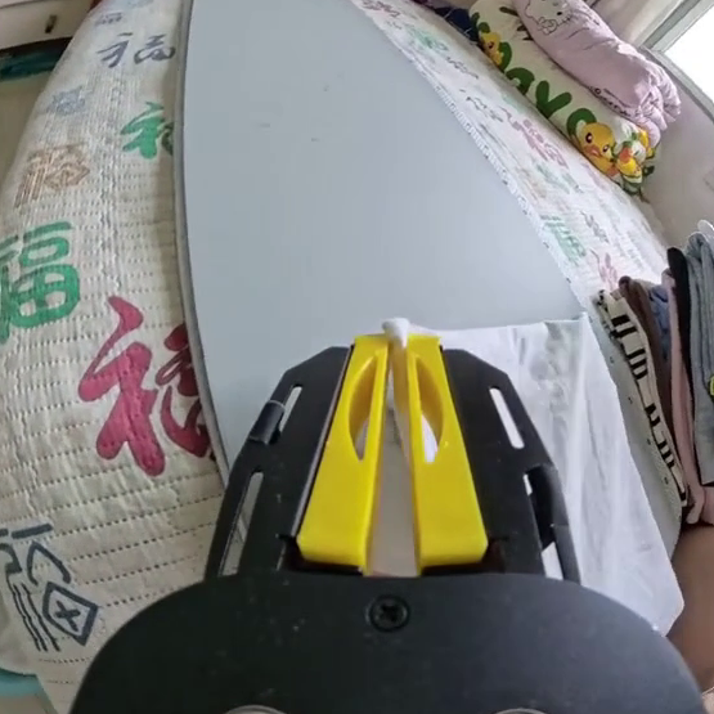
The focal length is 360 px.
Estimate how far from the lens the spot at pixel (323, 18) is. Estimated at 20.9in.
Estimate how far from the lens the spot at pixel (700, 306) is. Estimated at 14.2in.
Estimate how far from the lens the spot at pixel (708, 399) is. Estimated at 13.7in.
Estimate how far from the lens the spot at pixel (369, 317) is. Estimated at 10.1in.
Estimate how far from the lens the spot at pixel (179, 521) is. Estimated at 6.6in.
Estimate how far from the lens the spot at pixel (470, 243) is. Estimated at 13.8in.
